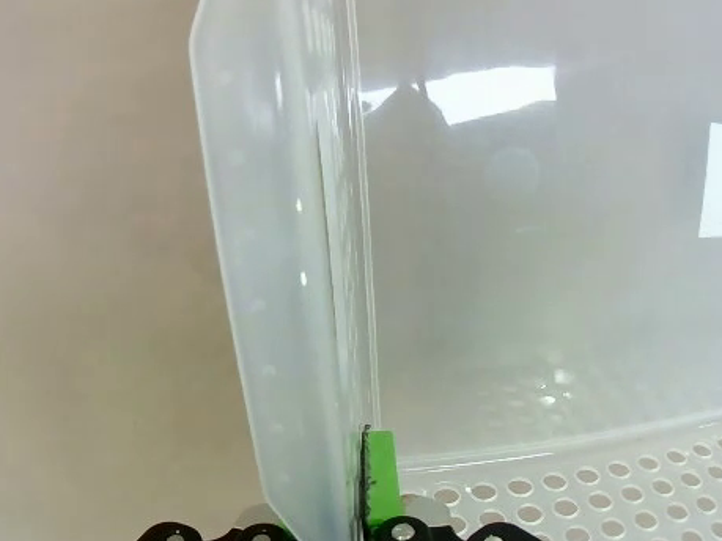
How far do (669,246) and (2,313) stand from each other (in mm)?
252

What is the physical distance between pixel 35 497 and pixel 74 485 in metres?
0.032

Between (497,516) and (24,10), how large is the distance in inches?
8.86

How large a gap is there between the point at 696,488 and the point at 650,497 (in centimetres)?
2.0

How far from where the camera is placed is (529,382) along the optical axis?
19.9cm

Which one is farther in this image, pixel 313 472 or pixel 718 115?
pixel 718 115

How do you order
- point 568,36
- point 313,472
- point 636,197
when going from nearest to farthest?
point 313,472 → point 568,36 → point 636,197

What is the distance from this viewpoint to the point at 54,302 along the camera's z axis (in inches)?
7.39

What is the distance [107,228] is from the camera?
17.6cm

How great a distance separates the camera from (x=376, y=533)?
98 mm

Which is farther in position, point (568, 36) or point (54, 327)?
point (54, 327)

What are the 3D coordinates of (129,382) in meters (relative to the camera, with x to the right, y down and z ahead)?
(-0.088, 0.042, 0.201)

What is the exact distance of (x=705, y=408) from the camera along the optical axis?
0.218 m

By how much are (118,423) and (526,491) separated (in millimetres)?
159

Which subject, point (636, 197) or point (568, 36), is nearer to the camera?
point (568, 36)

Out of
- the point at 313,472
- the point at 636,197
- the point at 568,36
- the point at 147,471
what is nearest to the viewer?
the point at 313,472

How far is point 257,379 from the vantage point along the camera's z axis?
82 mm

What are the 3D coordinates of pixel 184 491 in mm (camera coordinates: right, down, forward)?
(-75, 95, 224)

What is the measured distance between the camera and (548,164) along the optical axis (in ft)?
0.552

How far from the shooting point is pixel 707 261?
192 mm

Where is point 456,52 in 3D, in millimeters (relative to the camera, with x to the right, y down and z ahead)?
(28, -63, 154)

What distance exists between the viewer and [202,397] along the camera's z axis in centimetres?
20.2

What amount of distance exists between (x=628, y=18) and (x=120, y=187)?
168 millimetres
